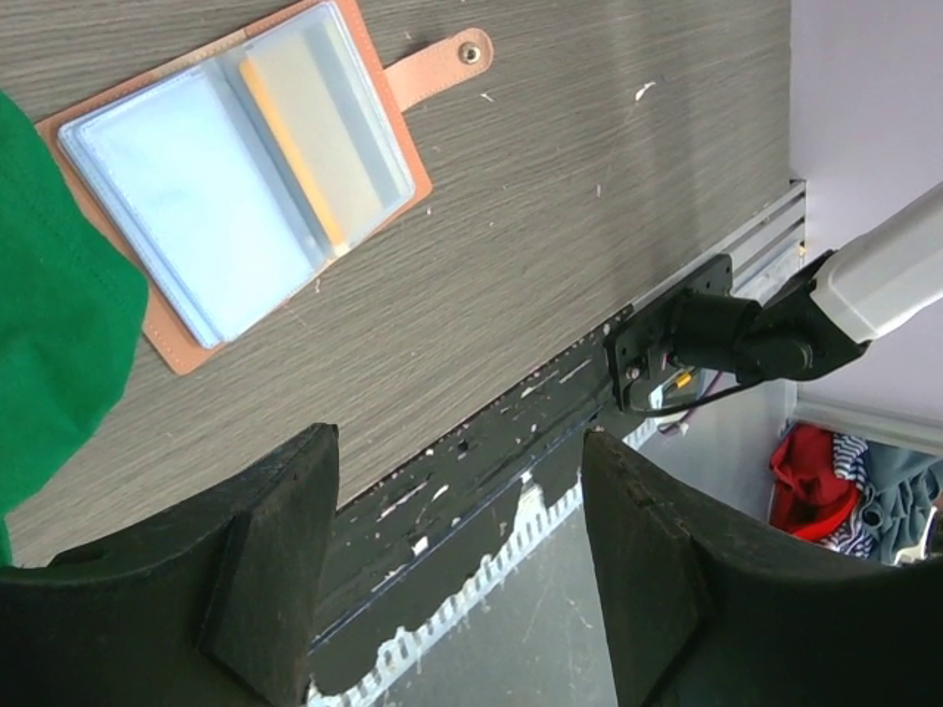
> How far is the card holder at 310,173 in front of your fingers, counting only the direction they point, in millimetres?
Looks like 160 mm.
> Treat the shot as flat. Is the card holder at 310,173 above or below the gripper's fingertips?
The card holder at 310,173 appears above the gripper's fingertips in the shot.
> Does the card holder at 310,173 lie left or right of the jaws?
I'd say left.
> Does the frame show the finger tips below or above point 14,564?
In the frame, the finger tips are above point 14,564.
